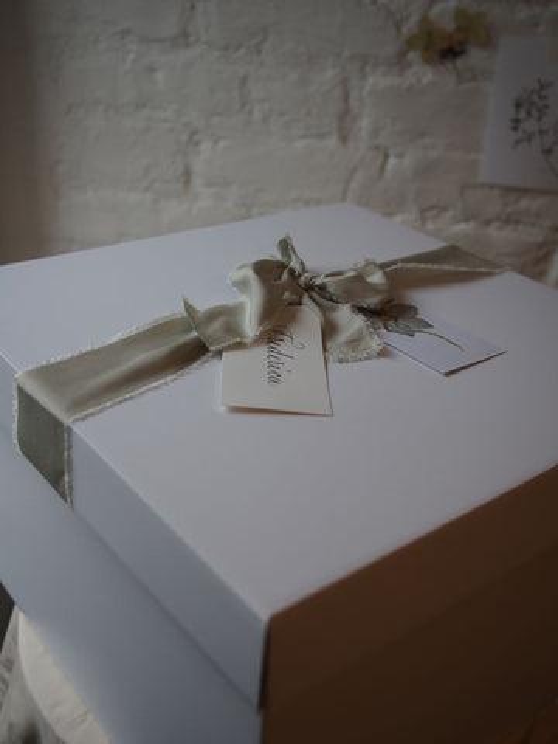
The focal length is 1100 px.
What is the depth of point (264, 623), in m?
0.414
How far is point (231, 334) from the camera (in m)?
0.553
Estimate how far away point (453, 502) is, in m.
0.462
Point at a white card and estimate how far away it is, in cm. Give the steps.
Position in the image: (442, 347)
Edges: (378, 334), (504, 352)
Size in the image = √((504 − 378)² + (352 − 334)²) = 127 px
Actual size ≈ 6.5 cm
Depth = focal length × actual size ÷ size in the image = 1100 × 6.5 ÷ 127 = 56.3 cm
